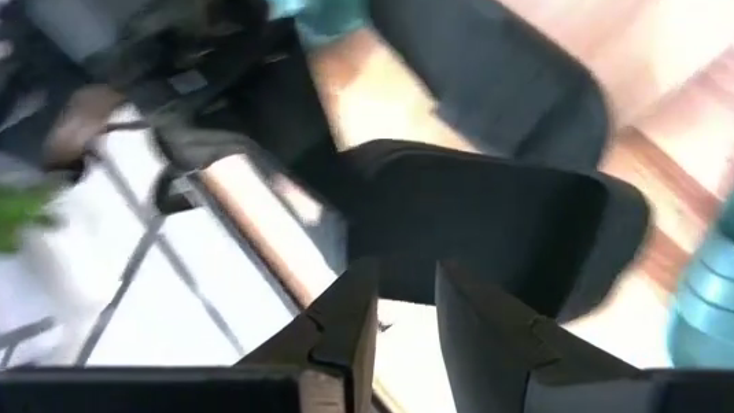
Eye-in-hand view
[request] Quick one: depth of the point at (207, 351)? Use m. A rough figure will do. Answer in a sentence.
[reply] The z-distance from the camera to the point at (207, 351) is 2.19 metres.
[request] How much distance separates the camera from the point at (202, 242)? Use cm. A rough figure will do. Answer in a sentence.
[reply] In this image, the depth of the point at (202, 242) is roughly 206 centimetres.
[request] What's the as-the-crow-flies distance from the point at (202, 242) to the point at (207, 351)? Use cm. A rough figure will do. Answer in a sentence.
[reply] A string stretched from the point at (202, 242) to the point at (207, 351) would measure 57 centimetres.
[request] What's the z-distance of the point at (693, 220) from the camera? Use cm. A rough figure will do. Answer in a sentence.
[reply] The distance between the lens and the point at (693, 220) is 35 centimetres.
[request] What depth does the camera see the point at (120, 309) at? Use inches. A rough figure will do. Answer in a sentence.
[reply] The point at (120, 309) has a depth from the camera of 101 inches.
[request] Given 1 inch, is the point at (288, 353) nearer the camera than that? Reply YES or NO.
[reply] NO
